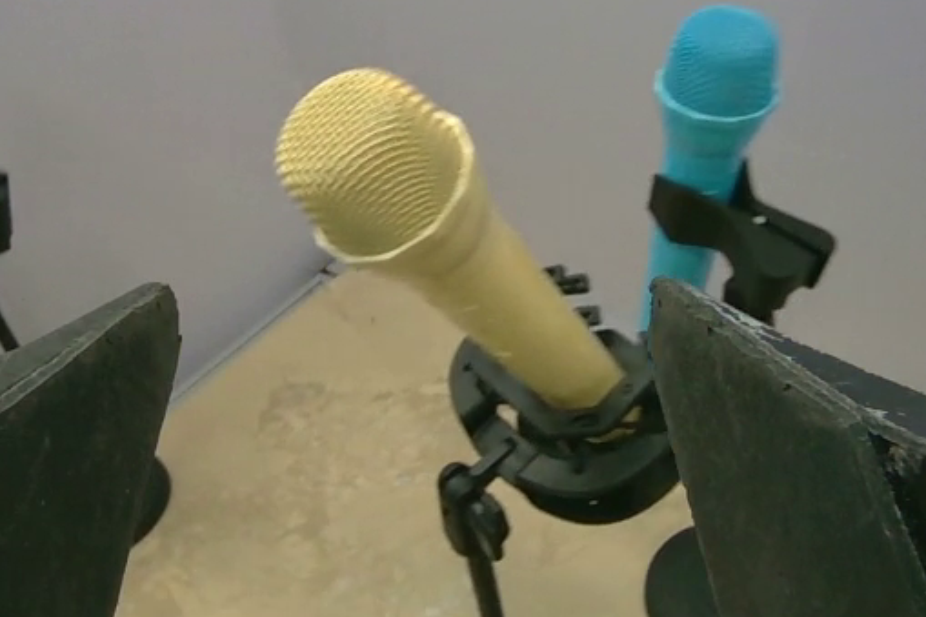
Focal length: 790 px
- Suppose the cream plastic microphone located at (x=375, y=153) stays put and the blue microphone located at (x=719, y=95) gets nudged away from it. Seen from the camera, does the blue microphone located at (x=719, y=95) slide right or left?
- Right.
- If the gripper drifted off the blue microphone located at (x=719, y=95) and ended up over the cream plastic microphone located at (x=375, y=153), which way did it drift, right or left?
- Left.
